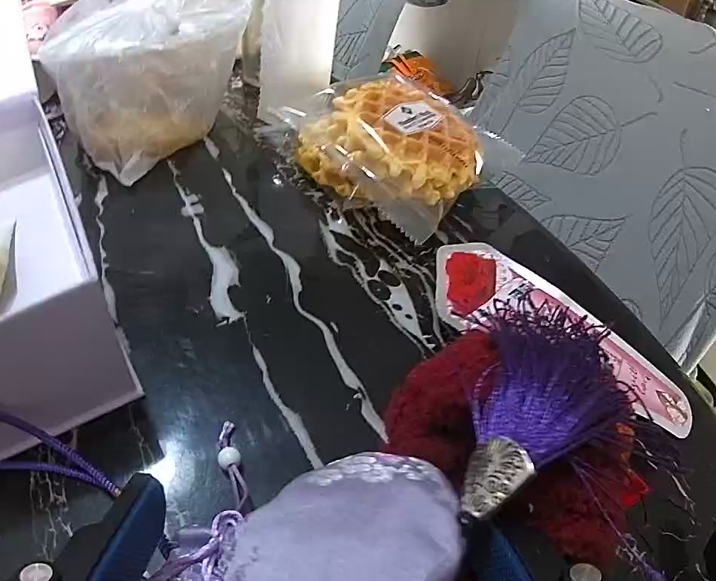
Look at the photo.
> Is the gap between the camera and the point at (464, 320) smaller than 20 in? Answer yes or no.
Yes
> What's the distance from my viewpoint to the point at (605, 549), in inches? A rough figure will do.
3 in
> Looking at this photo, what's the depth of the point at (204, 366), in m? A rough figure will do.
0.17 m
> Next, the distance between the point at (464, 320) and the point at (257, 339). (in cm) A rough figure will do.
9 cm
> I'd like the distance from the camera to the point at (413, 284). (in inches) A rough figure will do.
9 in
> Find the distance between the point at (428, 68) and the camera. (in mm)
1955 mm
